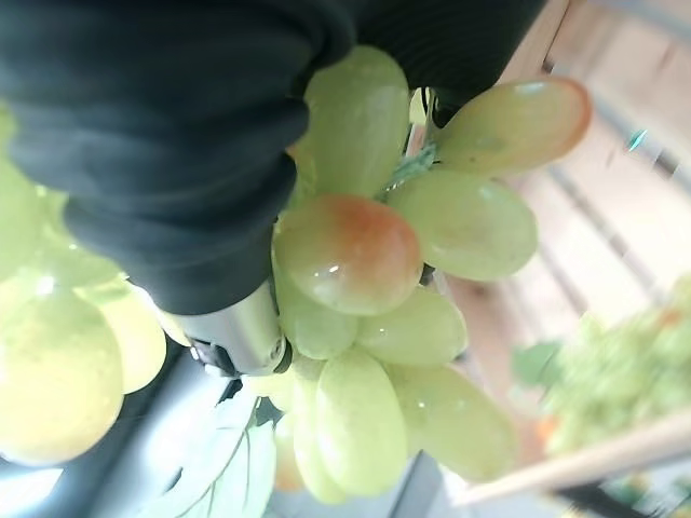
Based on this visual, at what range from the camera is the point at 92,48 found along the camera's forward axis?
38 mm

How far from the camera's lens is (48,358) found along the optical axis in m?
0.087

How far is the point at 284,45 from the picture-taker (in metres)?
0.049

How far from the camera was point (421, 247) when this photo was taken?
3.27 inches

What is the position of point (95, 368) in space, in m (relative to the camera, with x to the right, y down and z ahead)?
(-0.064, 0.026, 0.094)

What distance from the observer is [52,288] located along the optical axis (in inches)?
3.56

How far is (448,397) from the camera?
0.330 feet

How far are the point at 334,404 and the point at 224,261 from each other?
0.174ft

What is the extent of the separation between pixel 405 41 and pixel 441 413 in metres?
0.095

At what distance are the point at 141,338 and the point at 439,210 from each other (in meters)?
0.099

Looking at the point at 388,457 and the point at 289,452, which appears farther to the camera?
the point at 289,452

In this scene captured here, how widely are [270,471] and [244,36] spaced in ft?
0.488

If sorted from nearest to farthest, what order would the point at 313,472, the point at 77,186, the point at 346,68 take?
the point at 77,186 < the point at 346,68 < the point at 313,472

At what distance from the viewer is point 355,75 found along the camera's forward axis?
73 mm

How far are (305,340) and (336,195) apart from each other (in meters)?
0.040

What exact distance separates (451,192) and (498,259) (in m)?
0.021

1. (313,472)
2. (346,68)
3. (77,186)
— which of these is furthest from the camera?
(313,472)

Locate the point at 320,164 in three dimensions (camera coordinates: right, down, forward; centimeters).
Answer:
(-0.2, -2.8, 8.5)

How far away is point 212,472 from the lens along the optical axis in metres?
0.145

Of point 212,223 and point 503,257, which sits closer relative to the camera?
point 212,223

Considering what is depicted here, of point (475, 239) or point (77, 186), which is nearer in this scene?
point (77, 186)

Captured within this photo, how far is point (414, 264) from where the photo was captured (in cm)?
7.8

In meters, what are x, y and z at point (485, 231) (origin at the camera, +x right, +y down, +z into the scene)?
(0.039, -0.011, 0.085)
